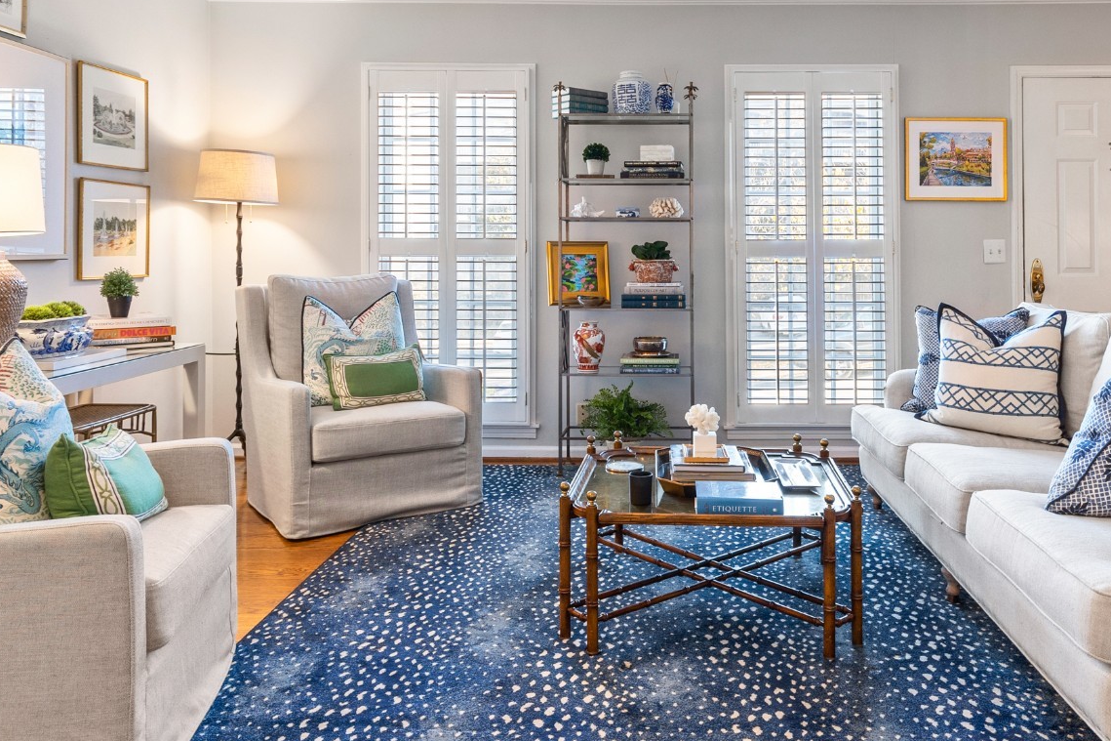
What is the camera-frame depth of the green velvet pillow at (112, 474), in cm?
186.7
